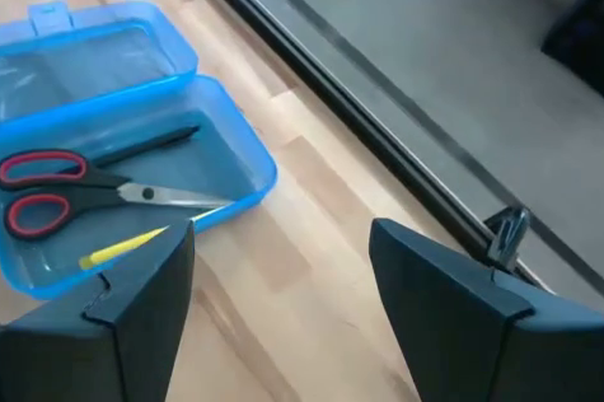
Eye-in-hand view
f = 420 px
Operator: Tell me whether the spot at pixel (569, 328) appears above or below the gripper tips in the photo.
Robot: Below
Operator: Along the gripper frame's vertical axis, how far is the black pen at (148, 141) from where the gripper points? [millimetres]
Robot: Down 51 millimeters
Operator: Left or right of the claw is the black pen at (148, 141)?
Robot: Left
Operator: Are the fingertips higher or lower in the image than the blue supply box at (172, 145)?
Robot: Lower
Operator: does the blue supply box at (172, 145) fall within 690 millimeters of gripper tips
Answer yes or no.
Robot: Yes
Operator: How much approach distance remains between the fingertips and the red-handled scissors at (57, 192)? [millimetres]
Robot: 198 millimeters
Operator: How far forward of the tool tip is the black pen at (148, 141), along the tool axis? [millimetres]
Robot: 264 millimeters
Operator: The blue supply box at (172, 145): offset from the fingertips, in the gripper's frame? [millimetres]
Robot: Left 86 millimeters, down 57 millimeters and forward 274 millimeters
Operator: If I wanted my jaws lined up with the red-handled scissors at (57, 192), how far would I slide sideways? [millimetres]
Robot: Left 162 millimeters
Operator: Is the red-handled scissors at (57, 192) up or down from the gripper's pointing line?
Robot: Down
